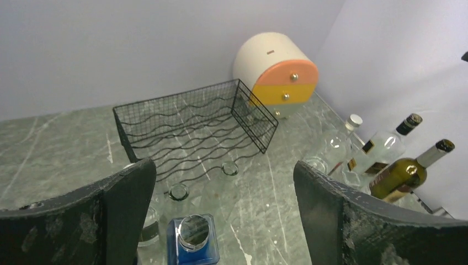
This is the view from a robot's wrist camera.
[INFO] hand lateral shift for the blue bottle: Left 4.0 cm.
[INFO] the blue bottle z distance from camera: 26.7 cm.
